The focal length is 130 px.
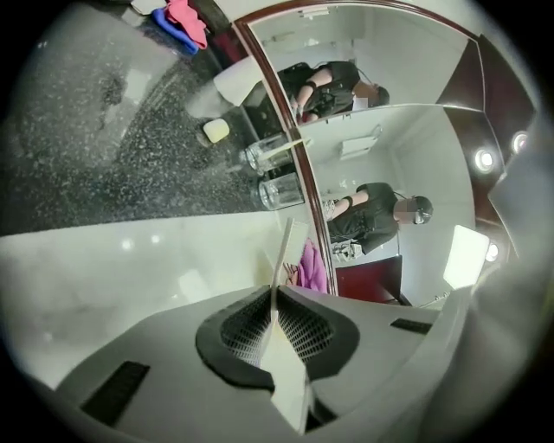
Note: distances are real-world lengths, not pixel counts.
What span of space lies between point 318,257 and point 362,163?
181.2 cm

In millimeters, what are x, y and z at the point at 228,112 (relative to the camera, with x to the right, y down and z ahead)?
(-107, -250, 246)

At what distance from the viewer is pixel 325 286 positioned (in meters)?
0.235

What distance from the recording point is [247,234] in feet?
0.732

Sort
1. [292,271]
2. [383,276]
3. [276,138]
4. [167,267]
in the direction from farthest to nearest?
[383,276]
[276,138]
[292,271]
[167,267]

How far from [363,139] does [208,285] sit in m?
1.470

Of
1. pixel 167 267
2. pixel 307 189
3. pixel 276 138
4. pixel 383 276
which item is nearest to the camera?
pixel 167 267

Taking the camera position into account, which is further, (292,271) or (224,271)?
(292,271)

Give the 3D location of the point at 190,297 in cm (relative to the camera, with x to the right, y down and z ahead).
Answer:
(-8.1, 7.6, 10.2)

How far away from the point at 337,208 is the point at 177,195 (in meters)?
0.895

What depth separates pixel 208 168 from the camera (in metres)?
0.165

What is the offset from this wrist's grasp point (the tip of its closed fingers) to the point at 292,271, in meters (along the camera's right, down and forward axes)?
(0.023, 0.040, 0.109)

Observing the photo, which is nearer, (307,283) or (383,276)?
(307,283)

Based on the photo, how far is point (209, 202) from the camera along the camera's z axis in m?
0.156

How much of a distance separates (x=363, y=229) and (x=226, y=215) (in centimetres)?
99.2

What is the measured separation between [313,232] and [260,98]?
1.385 ft

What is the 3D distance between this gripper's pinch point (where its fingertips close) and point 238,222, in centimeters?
12.7

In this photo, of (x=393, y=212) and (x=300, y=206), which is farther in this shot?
(x=393, y=212)

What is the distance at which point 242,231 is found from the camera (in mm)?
213

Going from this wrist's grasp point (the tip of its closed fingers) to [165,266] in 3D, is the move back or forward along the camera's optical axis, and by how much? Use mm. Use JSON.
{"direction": "back", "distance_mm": 21}

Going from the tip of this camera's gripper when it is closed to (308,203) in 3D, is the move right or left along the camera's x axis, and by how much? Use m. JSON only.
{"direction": "right", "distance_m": 0.088}

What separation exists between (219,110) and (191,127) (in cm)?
11.8

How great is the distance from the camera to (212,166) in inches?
6.83

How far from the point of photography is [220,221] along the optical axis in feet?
0.554

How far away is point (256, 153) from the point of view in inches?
11.29

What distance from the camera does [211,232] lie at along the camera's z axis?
0.150m

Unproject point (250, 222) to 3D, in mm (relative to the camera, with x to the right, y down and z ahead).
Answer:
(-45, 8, 244)
